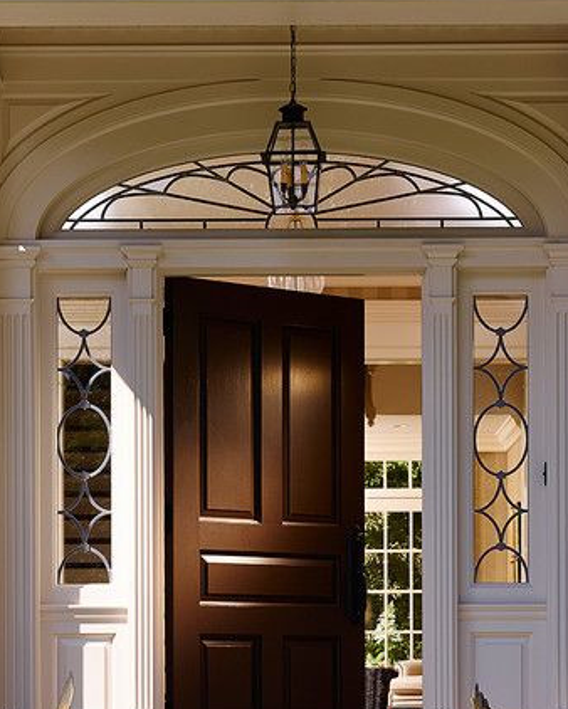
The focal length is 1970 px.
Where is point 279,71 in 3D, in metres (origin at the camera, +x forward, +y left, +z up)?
(8.61, 0.02, 1.23)

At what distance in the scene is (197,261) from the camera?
8.62 m

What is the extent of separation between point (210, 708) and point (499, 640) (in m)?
1.32

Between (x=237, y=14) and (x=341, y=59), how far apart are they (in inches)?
48.9

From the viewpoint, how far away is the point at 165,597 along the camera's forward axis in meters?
8.64

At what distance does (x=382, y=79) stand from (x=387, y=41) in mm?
296

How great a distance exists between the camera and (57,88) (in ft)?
28.0

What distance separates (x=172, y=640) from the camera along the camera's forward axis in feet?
28.4

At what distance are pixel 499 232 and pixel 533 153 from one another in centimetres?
37

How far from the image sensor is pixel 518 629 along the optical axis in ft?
27.8

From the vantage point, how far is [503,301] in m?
8.66

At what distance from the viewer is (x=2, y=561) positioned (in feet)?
27.6

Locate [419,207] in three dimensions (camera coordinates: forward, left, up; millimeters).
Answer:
(8704, -595, 646)

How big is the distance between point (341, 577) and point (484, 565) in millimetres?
828

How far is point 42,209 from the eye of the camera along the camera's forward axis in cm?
855

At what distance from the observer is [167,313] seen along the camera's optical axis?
28.5ft

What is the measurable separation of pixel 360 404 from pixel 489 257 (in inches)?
43.2

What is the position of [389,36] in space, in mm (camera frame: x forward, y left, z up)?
(8301, -439, 1330)
